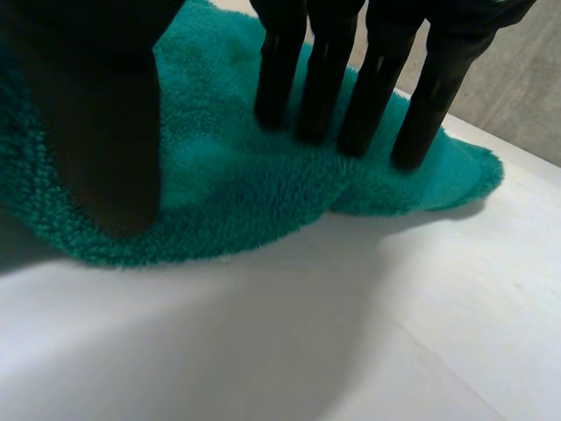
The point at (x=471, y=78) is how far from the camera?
Approximately 0.572 m.
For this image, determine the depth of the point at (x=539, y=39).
The point at (x=539, y=39) sits about 0.502 m away.
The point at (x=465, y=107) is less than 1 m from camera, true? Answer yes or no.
yes
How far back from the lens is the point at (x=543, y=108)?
Estimated at 0.513 m.
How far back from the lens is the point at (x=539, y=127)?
Depth: 0.521 m.
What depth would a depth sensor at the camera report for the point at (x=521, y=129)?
It's about 0.538 m away.
